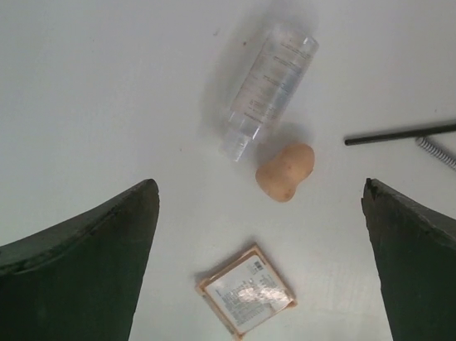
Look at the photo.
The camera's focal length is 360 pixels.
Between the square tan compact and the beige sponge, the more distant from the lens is the square tan compact.
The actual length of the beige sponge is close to 2.1 inches.
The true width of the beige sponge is 1.3 inches.
